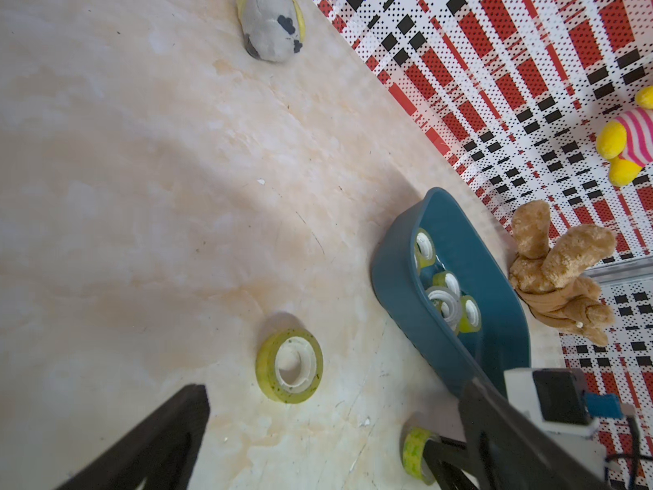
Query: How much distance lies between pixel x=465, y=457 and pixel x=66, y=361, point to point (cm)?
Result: Around 28.3cm, point to point.
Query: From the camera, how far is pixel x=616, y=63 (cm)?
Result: Roughly 40.2cm.
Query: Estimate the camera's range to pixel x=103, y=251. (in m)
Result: Roughly 0.164m from the viewpoint.
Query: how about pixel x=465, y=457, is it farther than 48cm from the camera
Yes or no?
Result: No
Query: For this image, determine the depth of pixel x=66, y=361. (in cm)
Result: Around 14.2cm.
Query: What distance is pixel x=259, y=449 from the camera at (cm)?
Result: It's 18.6cm away.
